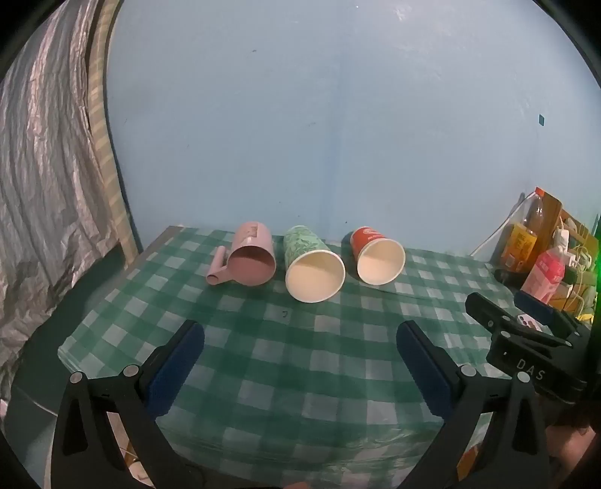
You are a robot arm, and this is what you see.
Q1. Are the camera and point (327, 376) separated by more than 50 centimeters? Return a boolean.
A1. false

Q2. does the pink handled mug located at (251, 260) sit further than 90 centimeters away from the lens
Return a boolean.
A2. false

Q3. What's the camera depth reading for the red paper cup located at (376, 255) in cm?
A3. That's 41.3 centimeters.

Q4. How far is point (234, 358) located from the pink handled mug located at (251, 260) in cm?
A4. roughly 17.1 centimeters

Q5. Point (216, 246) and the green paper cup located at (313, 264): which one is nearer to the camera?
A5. That's the green paper cup located at (313, 264).

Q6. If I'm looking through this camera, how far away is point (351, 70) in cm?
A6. That's 31.8 centimeters.

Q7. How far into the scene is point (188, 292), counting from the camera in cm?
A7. Point (188, 292) sits about 32.7 centimeters away.

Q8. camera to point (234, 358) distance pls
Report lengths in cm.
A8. 24.5 centimeters or so.

